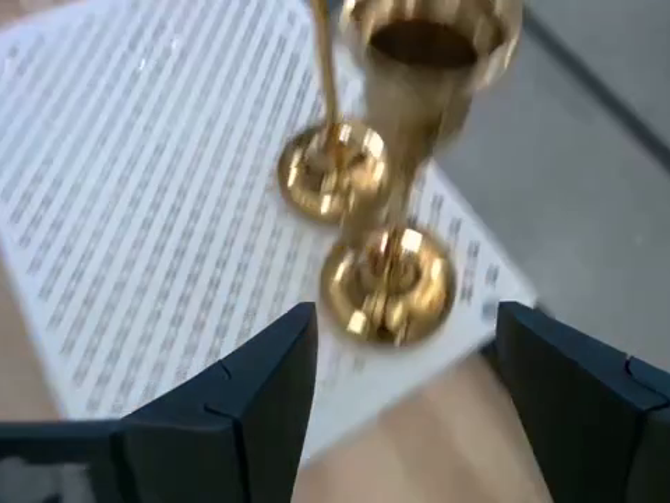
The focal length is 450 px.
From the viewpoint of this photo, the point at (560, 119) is 1416mm away.
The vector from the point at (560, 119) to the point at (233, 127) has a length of 1444mm.
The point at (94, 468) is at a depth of 36mm.
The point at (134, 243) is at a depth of 241mm.
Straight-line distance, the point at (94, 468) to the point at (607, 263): 1446mm.
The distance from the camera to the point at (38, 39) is 296mm.
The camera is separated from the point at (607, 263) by 1237mm.
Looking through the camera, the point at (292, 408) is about 83mm away.
